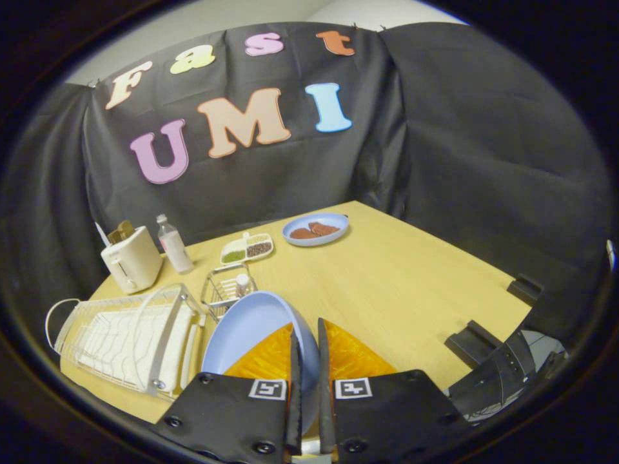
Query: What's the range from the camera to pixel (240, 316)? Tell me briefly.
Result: Pixel (240, 316) appears at a camera distance of 221 millimeters.
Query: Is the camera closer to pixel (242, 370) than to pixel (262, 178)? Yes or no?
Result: Yes.
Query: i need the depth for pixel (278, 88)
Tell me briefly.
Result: From the viewpoint of this photo, pixel (278, 88) is 715 millimeters away.
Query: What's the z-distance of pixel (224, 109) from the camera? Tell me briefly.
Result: Pixel (224, 109) lies at roughly 702 millimeters from the camera.
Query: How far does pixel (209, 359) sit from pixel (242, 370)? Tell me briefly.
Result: Pixel (242, 370) and pixel (209, 359) are 163 millimeters apart.
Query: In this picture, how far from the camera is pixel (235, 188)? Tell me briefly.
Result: From the lens, pixel (235, 188) is about 841 millimeters away.
